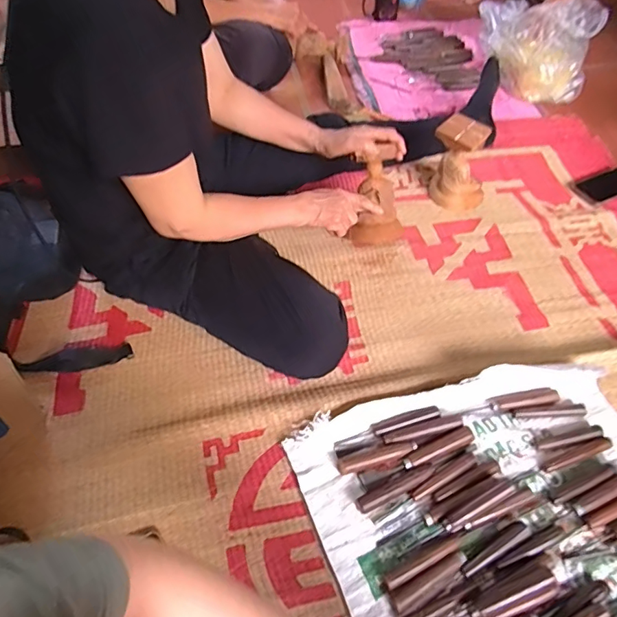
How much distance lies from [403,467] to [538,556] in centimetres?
19.2

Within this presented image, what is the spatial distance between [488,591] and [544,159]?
947 mm

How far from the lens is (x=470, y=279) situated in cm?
90.8

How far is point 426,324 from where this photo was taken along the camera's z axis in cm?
84.3

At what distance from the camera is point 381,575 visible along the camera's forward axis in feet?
1.955

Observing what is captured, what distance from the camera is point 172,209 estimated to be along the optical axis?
25.92 inches

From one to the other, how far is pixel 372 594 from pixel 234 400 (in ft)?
1.069

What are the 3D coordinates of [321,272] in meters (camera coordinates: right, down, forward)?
(0.026, -0.069, 0.923)

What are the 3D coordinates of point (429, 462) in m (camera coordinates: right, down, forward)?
(0.170, 0.216, 0.676)

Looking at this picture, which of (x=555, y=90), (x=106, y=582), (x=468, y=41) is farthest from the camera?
(x=468, y=41)

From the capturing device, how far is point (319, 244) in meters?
0.969

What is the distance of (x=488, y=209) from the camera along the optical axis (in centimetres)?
102.7

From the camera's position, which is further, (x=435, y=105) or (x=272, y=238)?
(x=435, y=105)

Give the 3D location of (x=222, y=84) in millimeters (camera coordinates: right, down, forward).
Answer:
(-153, -397, 855)

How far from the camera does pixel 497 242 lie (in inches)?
38.14

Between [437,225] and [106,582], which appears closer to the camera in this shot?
[106,582]

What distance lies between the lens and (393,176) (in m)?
1.096

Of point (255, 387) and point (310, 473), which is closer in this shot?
point (310, 473)

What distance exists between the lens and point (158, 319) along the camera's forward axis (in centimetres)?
85.0

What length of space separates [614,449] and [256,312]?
0.557m

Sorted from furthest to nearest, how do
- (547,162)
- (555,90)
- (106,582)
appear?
(555,90)
(547,162)
(106,582)

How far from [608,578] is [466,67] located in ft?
4.301

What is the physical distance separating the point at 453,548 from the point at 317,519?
6.90 inches
